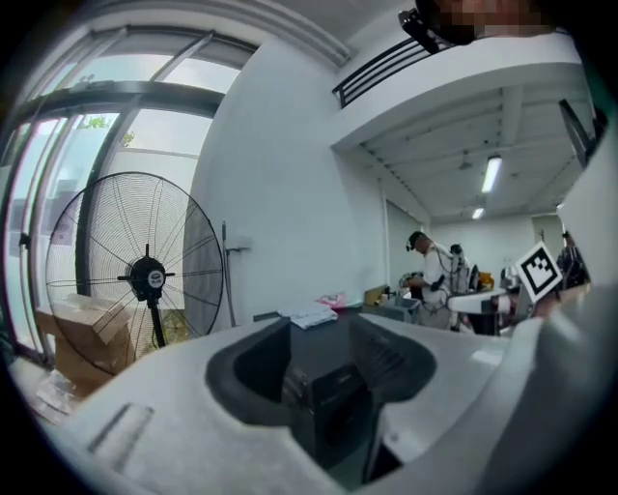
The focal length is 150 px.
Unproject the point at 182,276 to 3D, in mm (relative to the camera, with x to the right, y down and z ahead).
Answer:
(-731, 184, 623)

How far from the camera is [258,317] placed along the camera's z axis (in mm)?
636

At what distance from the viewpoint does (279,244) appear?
41.24 inches

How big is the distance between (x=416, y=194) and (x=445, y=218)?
2301 mm

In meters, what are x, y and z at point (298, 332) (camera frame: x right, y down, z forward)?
(-0.064, 0.347, 0.515)

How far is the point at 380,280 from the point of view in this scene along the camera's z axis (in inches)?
78.03

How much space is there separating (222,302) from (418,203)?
178.12 inches

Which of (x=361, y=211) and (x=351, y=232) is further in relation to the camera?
(x=361, y=211)

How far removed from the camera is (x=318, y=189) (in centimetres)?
131.4

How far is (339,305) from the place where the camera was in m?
0.752

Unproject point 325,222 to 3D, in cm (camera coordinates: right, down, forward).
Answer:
(9.9, -19.4, 135.2)

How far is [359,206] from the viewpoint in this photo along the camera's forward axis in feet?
5.686

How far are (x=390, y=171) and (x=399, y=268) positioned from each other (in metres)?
1.951

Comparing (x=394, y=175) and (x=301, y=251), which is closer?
(x=301, y=251)

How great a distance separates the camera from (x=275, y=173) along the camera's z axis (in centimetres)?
104.9

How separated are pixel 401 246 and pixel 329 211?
2.410 metres

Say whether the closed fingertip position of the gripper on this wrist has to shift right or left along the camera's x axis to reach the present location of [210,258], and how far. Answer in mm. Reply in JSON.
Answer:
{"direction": "left", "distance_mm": 620}

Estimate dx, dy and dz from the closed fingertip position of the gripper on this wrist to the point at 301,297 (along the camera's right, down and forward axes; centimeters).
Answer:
(-11.8, 38.4, 102.6)

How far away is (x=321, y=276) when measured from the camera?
1.275 meters

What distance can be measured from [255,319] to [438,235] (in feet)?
19.332

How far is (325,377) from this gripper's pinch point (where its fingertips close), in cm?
33.7

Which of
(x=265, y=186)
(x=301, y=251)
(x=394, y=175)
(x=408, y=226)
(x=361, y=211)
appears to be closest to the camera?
(x=265, y=186)

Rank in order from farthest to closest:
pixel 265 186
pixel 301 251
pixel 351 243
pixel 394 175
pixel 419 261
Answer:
pixel 419 261 > pixel 394 175 > pixel 351 243 > pixel 301 251 > pixel 265 186

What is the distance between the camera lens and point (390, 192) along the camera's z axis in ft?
8.010

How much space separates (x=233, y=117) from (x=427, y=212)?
17.774 feet

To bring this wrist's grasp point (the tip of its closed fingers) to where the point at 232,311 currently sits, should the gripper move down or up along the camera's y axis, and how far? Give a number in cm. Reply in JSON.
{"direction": "down", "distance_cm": 35.3}
